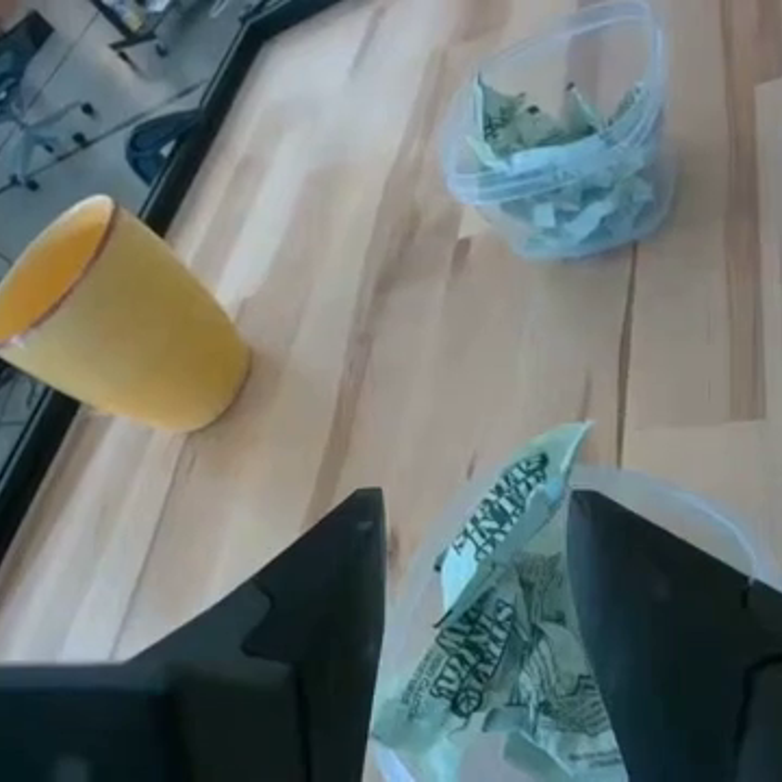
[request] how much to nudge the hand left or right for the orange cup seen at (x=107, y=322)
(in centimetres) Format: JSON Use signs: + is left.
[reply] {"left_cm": 14.1}
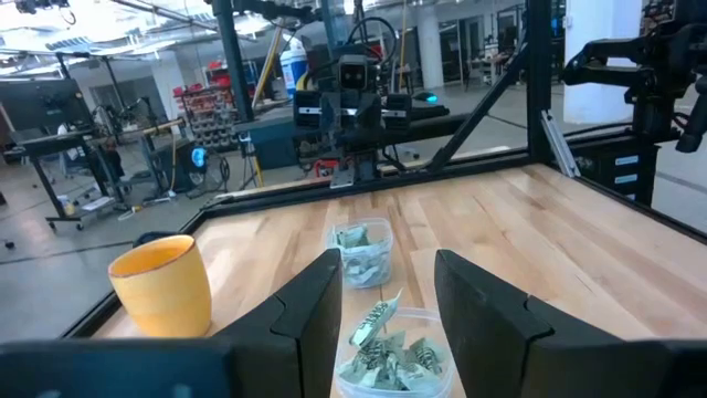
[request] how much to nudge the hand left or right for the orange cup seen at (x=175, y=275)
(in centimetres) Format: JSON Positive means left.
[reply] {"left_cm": 17.4}
